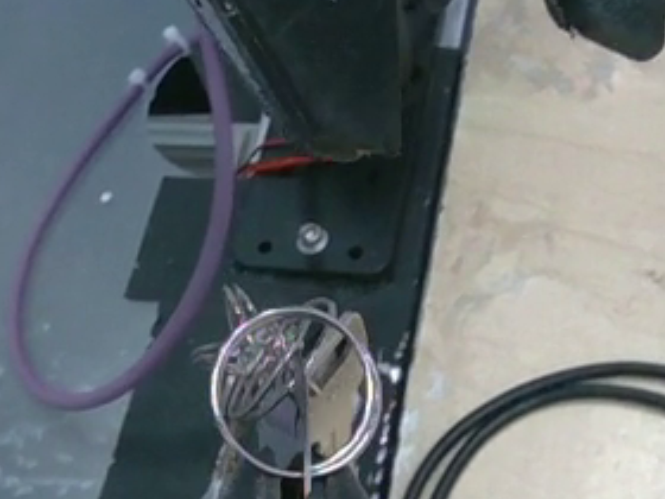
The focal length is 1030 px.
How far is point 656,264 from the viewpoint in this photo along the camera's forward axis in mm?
410

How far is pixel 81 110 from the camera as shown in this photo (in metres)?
0.52

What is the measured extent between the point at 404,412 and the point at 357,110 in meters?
0.28

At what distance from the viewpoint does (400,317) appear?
0.42 meters

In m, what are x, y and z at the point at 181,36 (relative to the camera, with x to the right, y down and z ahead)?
(-0.077, -0.108, 0.526)

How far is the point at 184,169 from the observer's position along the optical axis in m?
0.48

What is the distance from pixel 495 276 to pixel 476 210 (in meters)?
0.04

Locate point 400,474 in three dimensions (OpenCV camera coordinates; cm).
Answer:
(2.5, 8.4, 38.7)

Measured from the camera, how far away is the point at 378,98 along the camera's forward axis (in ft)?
0.44

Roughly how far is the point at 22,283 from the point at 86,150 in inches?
2.95

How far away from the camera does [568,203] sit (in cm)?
43.4

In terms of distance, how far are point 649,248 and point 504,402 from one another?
0.09 meters

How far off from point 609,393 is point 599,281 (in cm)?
5.0

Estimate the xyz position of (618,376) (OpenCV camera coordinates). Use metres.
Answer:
(0.107, 0.048, 0.388)

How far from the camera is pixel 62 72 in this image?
0.54 metres

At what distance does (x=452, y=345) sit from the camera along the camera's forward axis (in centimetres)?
41.1

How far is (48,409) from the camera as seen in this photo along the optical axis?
1.406ft
